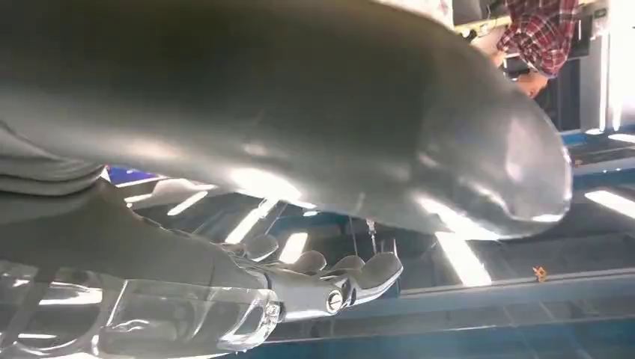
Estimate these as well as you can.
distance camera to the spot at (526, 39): 6.0 ft
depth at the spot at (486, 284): 7.7 ft
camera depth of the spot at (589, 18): 7.6 ft
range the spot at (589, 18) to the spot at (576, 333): 7.1 ft
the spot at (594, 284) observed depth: 7.1 ft
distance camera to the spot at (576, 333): 6.4 ft
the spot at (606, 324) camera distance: 6.3 ft
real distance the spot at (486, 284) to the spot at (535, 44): 5.3 ft
